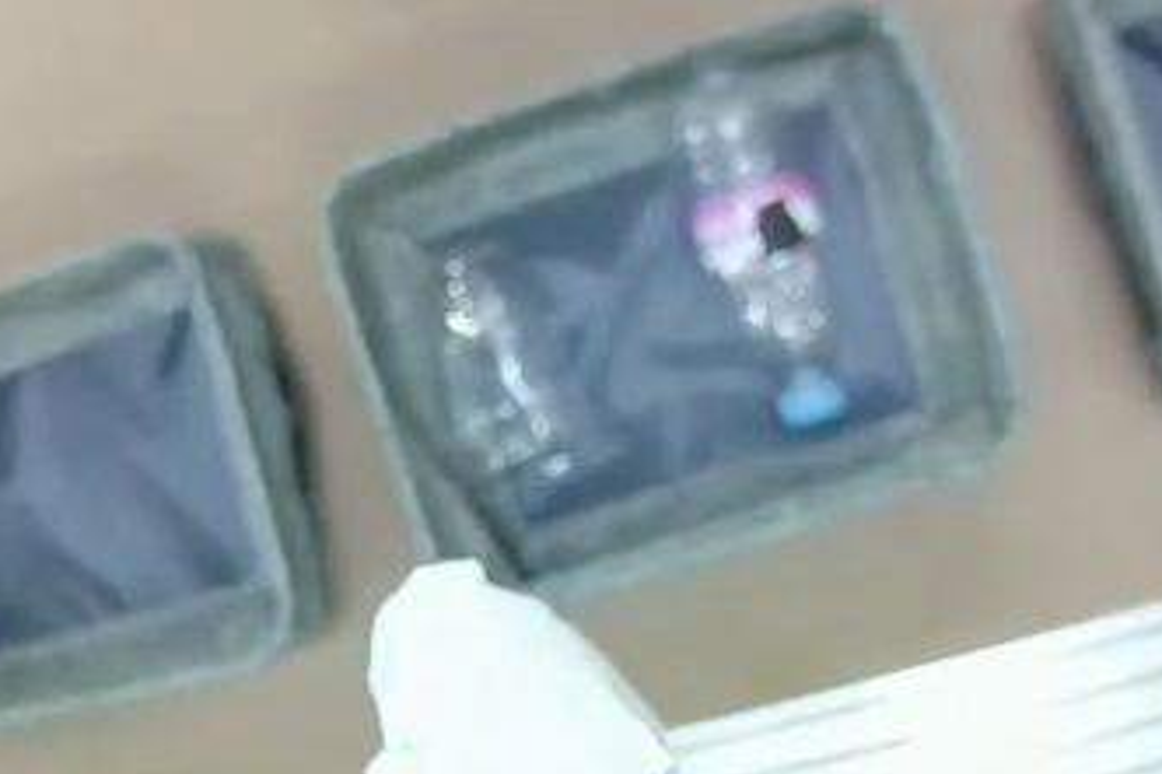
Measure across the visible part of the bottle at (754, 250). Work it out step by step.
True span ≈ 5.1 cm
Edge pixels: (702, 259), (809, 242)
Span in the image = sqrt((809 - 702)^2 + (259 - 242)^2) = 108 px
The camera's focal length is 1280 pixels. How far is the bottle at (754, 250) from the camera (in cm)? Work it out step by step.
Distance from the camera = focal length * true span / span in the image = 1280 * 5.1 / 108 = 60.4 cm
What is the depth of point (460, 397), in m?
0.648
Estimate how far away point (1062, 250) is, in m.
0.587
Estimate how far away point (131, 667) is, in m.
0.714
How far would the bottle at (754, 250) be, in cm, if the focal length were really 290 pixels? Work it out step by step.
Distance from the camera = focal length * true span / span in the image = 290 * 5.1 / 108 = 13.7 cm
